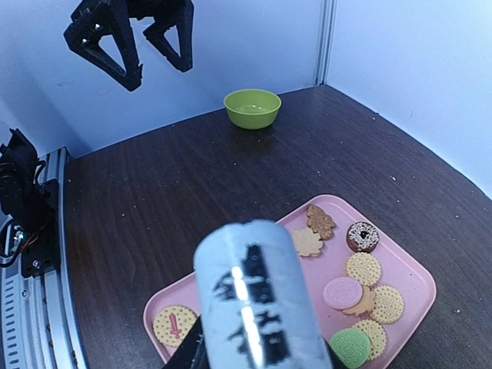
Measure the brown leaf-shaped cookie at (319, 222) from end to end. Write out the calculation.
True span: about 4.9 cm
Edges: (307, 210), (333, 235)
Span in the image = sqrt((333 - 307)^2 + (235 - 210)^2) = 36 px
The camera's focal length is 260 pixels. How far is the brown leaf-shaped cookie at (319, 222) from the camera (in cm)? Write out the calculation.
Distance from the camera = focal length * true span / span in the image = 260 * 4.9 / 36 = 35.4 cm
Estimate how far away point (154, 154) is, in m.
0.458
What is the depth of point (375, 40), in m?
0.526
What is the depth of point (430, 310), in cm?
24.4
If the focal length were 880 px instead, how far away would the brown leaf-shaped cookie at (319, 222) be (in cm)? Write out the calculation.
Distance from the camera = focal length * true span / span in the image = 880 * 4.9 / 36 = 119.8 cm
